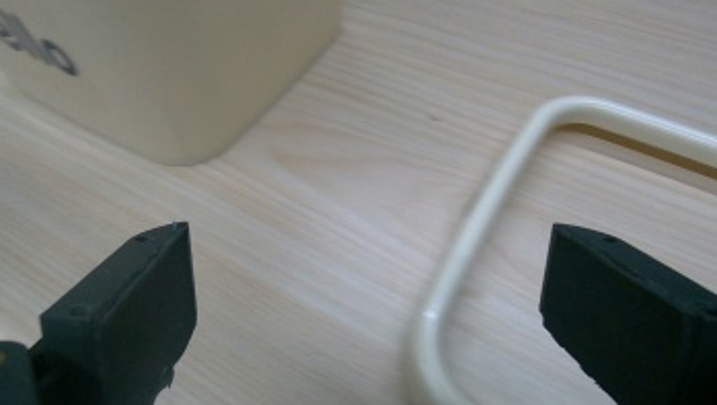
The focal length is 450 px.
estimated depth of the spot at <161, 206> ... 7.1 inches
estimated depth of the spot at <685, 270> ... 6.8 inches
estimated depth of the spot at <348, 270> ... 6.6 inches
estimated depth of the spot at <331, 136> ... 8.2 inches
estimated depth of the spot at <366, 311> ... 6.2 inches
